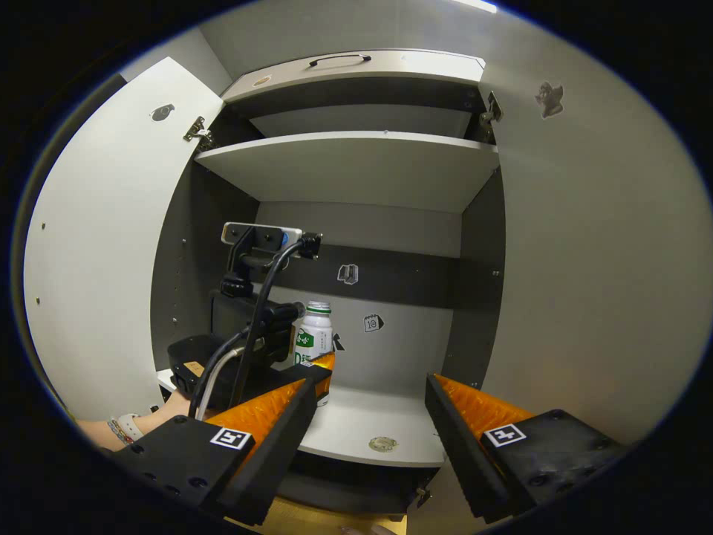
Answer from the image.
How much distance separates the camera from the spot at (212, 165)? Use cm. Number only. 35.3
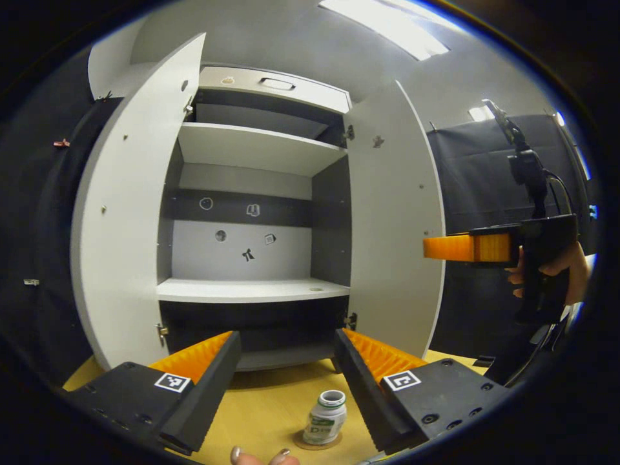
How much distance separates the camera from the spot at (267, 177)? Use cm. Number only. 72.7
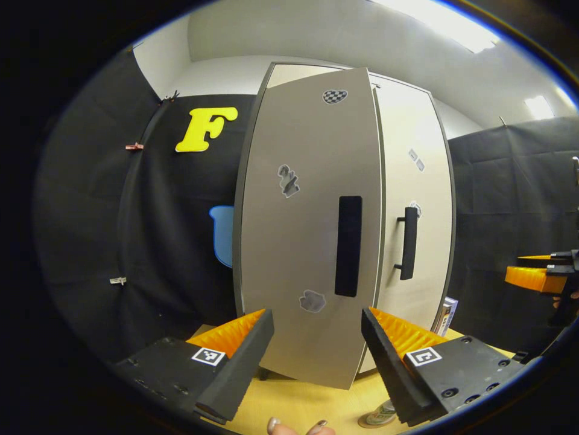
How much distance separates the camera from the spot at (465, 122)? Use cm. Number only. 133.4
